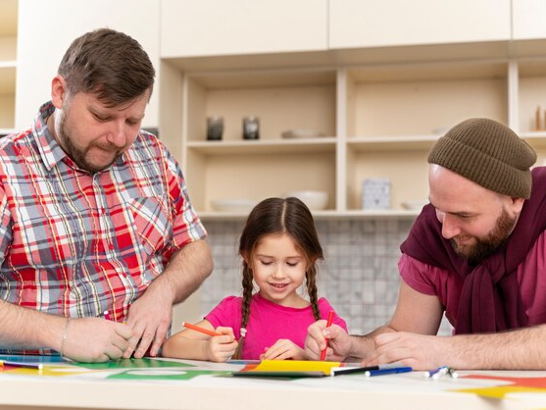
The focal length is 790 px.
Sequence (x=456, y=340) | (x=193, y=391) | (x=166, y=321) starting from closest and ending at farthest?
(x=193, y=391), (x=456, y=340), (x=166, y=321)

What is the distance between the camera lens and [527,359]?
5.04 ft

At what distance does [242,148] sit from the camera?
388cm

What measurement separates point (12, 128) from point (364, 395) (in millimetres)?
3225

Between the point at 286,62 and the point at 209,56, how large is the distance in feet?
1.18

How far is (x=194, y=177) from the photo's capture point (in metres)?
3.92

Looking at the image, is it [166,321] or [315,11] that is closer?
[166,321]

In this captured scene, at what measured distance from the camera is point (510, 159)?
1733 millimetres

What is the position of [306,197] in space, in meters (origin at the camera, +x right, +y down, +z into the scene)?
(0.15, -0.03, 3.64)

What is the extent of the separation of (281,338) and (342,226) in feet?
6.18

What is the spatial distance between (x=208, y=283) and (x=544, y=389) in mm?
2954

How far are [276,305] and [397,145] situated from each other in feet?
5.77

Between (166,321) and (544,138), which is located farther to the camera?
(544,138)

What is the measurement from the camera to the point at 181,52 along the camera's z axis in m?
3.56

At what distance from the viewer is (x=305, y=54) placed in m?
3.50

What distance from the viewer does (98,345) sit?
1.56 m

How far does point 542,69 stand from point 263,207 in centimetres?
203

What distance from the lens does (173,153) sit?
3.70 m

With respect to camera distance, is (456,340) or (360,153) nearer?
(456,340)

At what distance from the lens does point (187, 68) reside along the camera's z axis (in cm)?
378

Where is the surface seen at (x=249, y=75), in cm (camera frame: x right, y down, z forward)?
(-11, -63, 380)

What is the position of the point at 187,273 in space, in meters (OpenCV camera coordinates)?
(-0.22, 0.17, 2.02)

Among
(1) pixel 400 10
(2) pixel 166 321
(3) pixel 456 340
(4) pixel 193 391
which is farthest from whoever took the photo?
(1) pixel 400 10
